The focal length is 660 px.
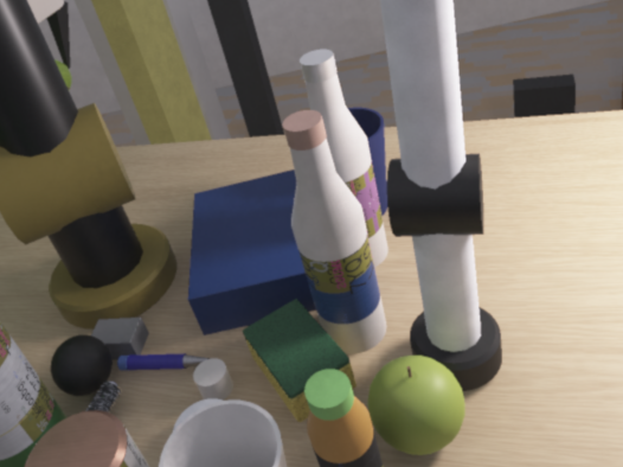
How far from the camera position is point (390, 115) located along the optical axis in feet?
8.959

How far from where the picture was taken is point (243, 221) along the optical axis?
708 mm

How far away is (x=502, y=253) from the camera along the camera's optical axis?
667 mm

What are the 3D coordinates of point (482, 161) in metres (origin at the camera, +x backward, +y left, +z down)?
(-0.788, -0.203, -0.086)

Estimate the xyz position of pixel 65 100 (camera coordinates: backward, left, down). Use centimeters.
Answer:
(-61.0, 23.4, -12.7)

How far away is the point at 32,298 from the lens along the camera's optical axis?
2.522 feet

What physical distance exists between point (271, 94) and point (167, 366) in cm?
209.0

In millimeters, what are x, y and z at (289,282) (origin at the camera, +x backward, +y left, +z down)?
(-631, 21, 47)

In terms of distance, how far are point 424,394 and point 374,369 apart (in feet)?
0.358

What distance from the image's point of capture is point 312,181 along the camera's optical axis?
50.3cm

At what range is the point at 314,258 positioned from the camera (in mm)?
540

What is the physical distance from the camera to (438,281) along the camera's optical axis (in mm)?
496

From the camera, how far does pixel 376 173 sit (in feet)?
2.306

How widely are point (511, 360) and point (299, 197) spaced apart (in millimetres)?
228

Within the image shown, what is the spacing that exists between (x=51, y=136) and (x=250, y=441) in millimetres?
334

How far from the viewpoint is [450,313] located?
0.516 m
